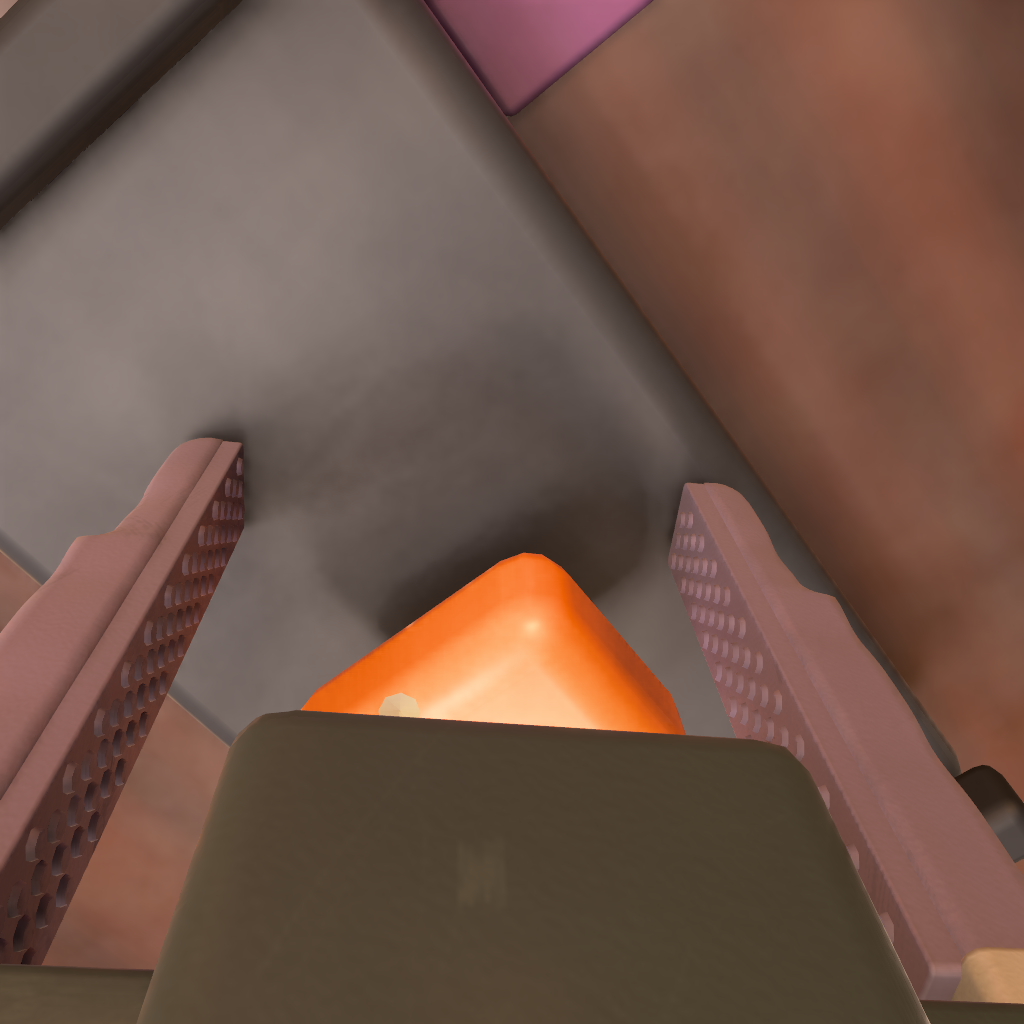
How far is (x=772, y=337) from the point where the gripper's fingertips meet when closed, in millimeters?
75

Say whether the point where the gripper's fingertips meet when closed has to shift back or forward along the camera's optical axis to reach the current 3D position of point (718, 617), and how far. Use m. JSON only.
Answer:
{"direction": "back", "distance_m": 0.028}

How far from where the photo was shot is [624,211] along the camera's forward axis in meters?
0.18

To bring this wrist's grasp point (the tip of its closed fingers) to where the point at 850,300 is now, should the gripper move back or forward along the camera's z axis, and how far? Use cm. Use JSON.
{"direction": "forward", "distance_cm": 2.1}

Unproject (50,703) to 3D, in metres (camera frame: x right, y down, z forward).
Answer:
(-0.047, 0.019, 0.095)

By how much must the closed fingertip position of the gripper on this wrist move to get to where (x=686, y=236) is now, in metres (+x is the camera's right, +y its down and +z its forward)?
(0.043, -0.052, 0.014)

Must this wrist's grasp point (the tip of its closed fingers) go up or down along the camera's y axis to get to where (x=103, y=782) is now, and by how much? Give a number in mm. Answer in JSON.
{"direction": "down", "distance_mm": 30}

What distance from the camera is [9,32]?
0.12 metres

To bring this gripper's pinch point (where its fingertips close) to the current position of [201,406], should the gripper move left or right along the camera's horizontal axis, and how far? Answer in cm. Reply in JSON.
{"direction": "left", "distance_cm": 4.4}

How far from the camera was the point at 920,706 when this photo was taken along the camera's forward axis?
0.20 metres

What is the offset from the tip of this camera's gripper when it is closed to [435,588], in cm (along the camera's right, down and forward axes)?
(-0.6, 1.6, 0.7)

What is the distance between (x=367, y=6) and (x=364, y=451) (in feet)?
0.23

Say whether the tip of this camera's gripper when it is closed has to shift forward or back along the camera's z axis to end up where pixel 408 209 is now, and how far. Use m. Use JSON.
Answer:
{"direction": "back", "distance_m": 0.022}

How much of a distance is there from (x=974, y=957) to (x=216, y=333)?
5.22 inches

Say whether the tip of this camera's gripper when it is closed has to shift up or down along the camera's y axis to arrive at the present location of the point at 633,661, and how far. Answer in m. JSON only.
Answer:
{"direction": "down", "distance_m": 0.025}

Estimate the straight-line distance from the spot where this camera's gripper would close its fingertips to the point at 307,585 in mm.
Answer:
34

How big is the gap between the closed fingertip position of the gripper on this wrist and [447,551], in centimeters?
1.0

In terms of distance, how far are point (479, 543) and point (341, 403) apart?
0.117 ft

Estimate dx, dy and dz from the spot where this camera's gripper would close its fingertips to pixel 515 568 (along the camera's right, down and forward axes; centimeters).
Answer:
(0.9, 1.0, -2.6)

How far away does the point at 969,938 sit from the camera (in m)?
0.08
